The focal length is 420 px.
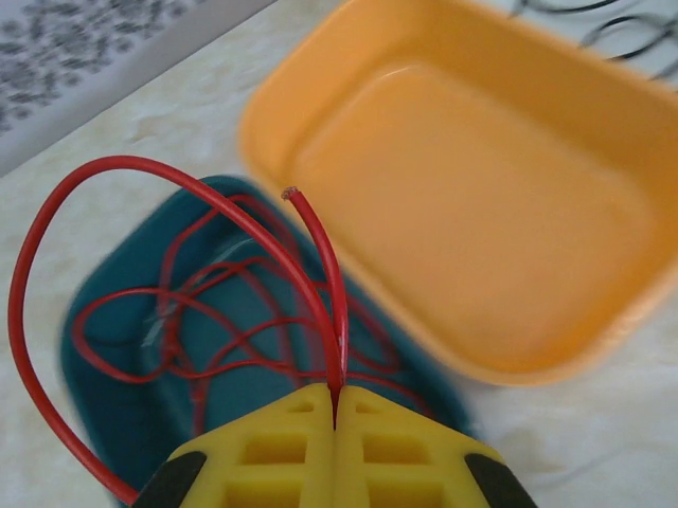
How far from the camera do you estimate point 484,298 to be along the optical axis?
0.245 metres

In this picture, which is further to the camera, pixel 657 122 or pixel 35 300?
pixel 35 300

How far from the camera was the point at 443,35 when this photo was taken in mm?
271

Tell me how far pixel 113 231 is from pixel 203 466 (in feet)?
1.149

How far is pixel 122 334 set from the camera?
0.933ft

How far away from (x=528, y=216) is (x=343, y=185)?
12.3cm

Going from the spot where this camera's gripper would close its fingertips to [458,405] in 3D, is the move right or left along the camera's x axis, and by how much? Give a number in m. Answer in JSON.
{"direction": "right", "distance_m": 0.053}

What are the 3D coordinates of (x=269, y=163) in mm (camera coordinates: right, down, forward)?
(-43, -65, 287)

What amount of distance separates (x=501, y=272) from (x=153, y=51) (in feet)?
1.210

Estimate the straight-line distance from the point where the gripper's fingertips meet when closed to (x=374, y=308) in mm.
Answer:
109

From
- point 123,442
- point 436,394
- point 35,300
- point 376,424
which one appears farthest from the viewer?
point 35,300

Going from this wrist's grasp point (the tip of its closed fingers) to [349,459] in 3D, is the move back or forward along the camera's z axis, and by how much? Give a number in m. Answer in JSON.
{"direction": "back", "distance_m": 0.031}

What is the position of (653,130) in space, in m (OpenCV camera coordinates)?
(0.158, -0.062, 0.203)

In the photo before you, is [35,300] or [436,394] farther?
[35,300]

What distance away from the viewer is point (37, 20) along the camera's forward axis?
0.336 m

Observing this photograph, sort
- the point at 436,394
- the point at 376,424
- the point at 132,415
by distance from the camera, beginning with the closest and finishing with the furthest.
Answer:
the point at 376,424 → the point at 436,394 → the point at 132,415

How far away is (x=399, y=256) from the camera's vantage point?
26.9 centimetres

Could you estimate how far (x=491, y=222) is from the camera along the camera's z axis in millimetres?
258

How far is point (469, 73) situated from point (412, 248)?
125 millimetres

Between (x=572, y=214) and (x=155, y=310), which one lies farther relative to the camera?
(x=155, y=310)

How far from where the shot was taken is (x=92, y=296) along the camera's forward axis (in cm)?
26.4

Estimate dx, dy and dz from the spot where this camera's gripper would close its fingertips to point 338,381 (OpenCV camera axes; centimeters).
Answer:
(0.1, -0.7, -0.4)

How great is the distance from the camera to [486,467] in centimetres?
6.1

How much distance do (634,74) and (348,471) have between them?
0.747 feet

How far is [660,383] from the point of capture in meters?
0.210

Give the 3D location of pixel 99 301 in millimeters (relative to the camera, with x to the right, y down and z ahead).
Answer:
(-150, 28, 267)

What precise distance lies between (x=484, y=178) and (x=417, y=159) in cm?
4.7
